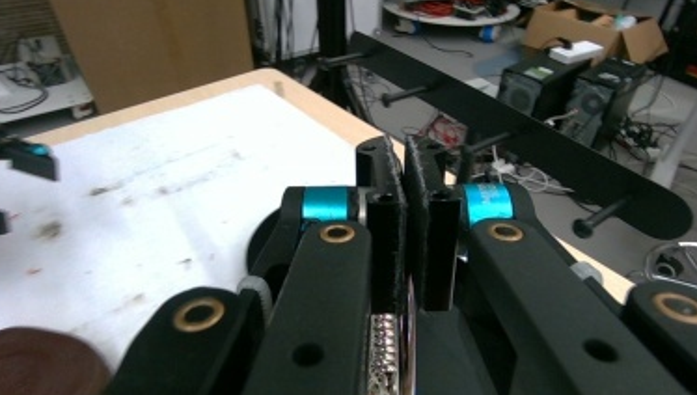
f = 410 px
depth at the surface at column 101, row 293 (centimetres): 36.2
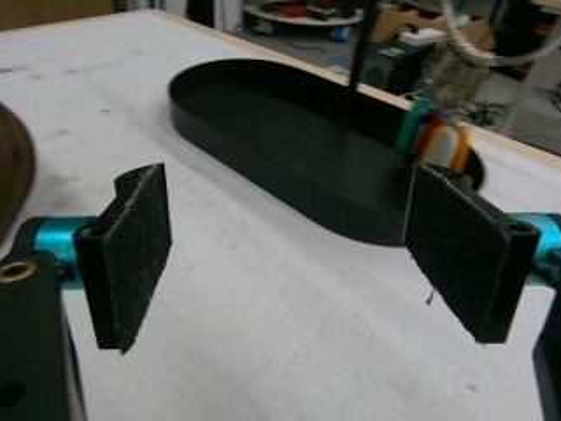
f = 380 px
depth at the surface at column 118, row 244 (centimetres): 7.5
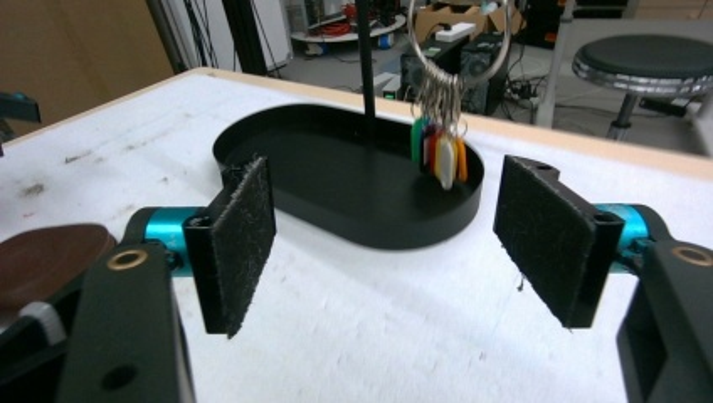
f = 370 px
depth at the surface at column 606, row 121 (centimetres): 168.1
